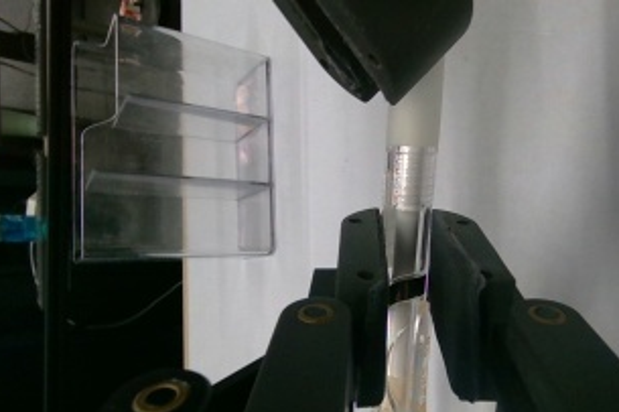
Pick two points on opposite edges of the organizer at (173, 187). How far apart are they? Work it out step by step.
Physical size ≈ 12.3 cm
Edge pixels: (173, 31), (173, 256)
Size in pixels = 256 - 31 = 225 px
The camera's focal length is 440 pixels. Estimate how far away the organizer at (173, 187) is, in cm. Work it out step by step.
Depth = focal length · physical size / size in pixels = 440 · 12.3 / 225 = 24.1 cm
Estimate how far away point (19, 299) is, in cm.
119.0
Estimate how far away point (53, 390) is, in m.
1.088
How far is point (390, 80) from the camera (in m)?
0.084
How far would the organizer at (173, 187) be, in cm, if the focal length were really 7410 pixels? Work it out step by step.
Depth = focal length · physical size / size in pixels = 7410 · 12.3 / 225 = 405.1 cm
